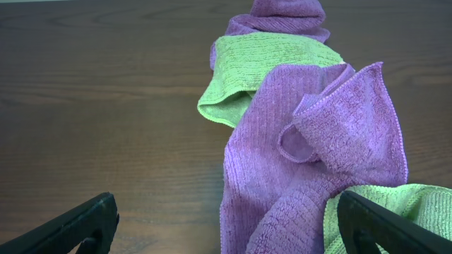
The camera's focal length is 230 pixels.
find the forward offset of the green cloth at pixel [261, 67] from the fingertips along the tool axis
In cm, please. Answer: ~18.1 cm
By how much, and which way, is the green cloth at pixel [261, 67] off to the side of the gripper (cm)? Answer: right: 4.0 cm
